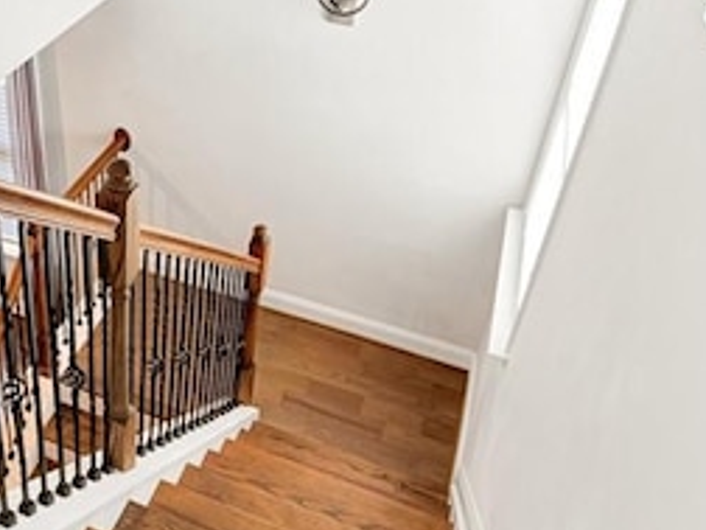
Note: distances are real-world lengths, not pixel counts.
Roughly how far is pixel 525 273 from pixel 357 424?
1.29m

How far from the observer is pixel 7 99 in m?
4.61

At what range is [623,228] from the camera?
2.01m

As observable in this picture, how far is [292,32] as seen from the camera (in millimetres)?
4078

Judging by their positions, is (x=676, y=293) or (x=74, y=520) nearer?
(x=676, y=293)

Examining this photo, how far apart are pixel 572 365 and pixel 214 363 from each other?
6.19 ft

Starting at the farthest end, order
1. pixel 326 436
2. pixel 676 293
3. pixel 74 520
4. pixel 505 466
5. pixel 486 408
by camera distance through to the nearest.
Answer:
1. pixel 326 436
2. pixel 486 408
3. pixel 505 466
4. pixel 74 520
5. pixel 676 293

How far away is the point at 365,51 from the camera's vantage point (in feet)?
13.3

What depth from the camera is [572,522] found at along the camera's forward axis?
187 centimetres

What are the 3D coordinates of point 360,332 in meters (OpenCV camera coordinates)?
(0.00, 0.35, 5.09)

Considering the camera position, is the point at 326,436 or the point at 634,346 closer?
the point at 634,346

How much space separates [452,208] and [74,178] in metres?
2.13

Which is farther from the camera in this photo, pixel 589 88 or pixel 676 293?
pixel 589 88

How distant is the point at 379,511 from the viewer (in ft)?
11.9

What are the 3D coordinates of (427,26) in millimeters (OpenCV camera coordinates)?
(303, -1032, 3922)

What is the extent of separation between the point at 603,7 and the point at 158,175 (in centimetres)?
245

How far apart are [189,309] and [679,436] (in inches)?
83.9

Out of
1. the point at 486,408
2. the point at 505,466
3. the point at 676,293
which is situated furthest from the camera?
the point at 486,408

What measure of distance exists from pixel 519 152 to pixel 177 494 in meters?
2.18

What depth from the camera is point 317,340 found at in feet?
16.5

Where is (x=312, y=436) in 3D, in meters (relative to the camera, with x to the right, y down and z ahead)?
(-0.23, 0.82, 4.53)

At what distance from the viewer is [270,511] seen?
322 cm

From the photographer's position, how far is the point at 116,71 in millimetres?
4449
